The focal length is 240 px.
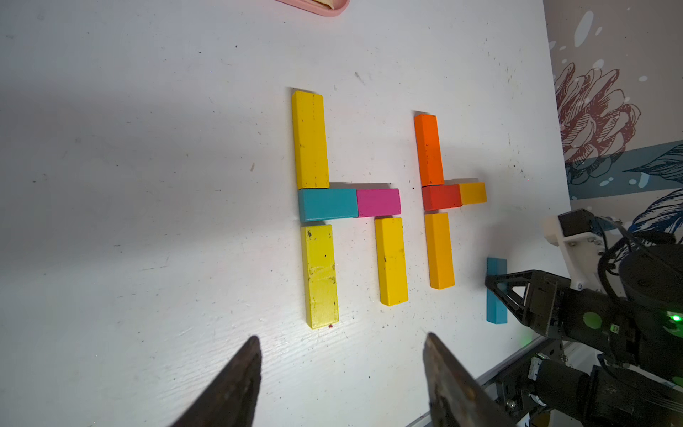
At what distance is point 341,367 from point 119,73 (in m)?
0.304

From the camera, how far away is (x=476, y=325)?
1.132 ft

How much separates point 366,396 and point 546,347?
36.8 centimetres

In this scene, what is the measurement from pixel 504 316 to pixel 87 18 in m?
0.548

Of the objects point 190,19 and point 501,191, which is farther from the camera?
point 501,191

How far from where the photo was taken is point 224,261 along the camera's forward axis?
0.201m

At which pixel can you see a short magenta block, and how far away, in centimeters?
[379,201], 26.4 centimeters

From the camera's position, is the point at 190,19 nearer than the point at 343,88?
Yes

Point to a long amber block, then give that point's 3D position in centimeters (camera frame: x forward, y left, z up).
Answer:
(439, 249), at (30.5, -12.6, -4.8)

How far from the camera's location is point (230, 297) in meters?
0.201

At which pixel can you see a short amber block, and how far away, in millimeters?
(473, 193), 349 millimeters

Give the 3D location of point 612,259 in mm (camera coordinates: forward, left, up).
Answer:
(254, -291, -49)

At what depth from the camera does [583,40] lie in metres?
0.534

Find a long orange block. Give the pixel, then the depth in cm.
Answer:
(428,150), 31.1 cm

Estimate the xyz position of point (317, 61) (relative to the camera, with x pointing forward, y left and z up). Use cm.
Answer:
(25.8, 2.5, 15.0)

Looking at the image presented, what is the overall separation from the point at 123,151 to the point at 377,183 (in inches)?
9.08

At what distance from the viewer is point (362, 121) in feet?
0.917

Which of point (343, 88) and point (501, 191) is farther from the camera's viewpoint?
point (501, 191)

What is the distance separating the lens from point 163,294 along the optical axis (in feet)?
0.590

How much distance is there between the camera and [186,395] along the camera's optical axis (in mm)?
181

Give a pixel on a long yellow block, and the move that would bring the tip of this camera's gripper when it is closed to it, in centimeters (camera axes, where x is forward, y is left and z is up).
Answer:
(310,140), offset (13.6, 2.9, 11.4)

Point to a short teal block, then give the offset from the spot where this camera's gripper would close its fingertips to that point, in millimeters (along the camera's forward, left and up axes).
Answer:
(327,205), offset (138, 12, 55)

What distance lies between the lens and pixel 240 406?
7.7 centimetres
